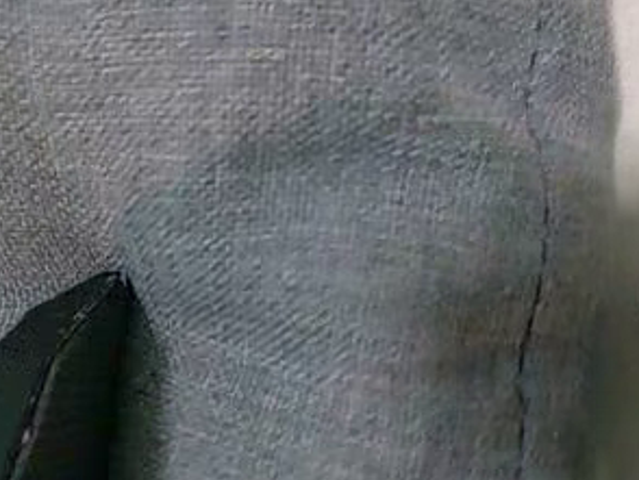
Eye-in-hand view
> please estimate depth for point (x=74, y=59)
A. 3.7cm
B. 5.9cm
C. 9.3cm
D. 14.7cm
C
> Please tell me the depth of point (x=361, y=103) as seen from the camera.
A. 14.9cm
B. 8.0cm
B
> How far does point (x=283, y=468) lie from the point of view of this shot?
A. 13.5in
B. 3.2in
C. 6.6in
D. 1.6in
B
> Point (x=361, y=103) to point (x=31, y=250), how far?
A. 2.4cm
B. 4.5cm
B
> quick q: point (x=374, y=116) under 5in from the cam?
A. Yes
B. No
A
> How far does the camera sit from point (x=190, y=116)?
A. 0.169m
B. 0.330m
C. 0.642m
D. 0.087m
D
